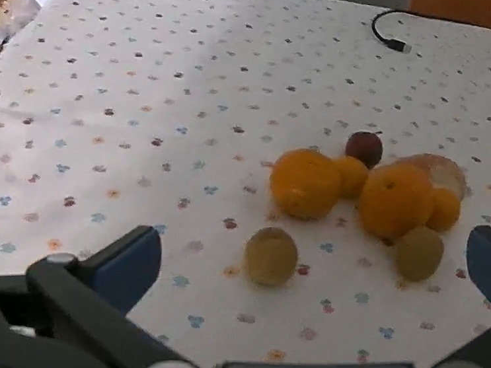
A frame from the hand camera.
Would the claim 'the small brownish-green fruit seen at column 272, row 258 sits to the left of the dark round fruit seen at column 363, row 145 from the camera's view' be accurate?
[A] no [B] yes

B

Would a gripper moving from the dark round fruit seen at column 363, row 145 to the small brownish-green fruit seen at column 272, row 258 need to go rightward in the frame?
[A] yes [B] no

B

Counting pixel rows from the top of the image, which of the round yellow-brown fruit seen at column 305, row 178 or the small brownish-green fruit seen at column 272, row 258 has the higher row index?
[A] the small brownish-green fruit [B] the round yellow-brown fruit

A

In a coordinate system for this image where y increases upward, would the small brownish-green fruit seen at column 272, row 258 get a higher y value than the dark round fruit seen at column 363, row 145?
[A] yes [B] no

B

